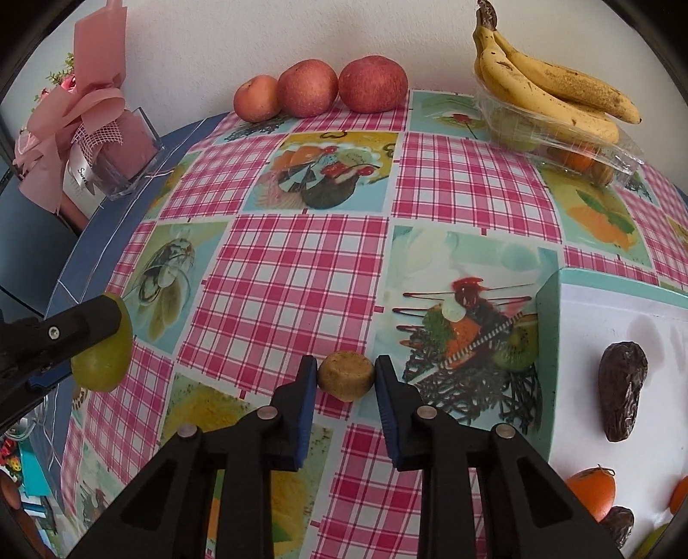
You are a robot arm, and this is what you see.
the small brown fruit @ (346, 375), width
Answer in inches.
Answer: Approximately 1.0 inches.
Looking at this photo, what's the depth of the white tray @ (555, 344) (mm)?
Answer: Approximately 88 millimetres.
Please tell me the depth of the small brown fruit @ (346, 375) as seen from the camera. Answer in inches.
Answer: Approximately 4.4 inches.
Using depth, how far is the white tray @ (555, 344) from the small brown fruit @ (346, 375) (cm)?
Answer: Approximately 9.7 centimetres.
